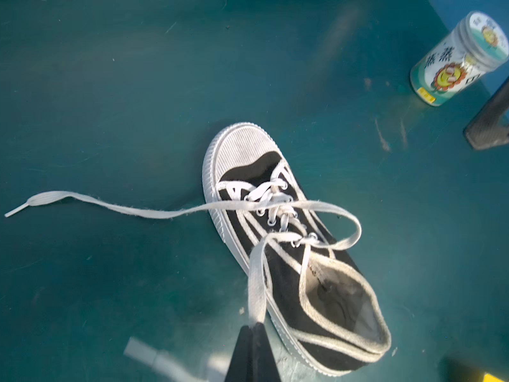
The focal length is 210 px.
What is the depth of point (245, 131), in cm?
21.4
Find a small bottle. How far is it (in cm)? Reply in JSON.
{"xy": [472, 51], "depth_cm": 29.0}
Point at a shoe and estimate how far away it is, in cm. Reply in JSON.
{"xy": [335, 338], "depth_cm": 16.1}
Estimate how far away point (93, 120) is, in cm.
21.7
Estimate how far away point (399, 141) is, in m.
0.328
